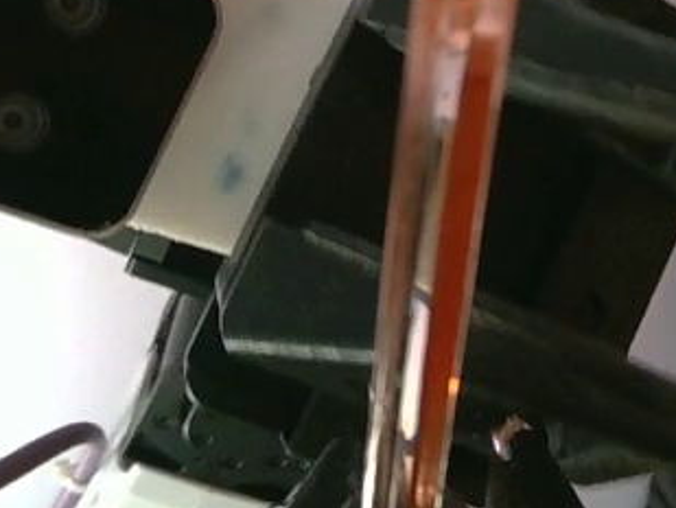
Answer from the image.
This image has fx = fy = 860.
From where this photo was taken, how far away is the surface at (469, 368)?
~0.089 m
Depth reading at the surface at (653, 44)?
~0.084 m
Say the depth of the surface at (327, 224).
~0.136 m
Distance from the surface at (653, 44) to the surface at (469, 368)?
~0.038 m
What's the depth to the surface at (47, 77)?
~0.125 m
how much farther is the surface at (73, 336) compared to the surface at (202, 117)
~0.590 m
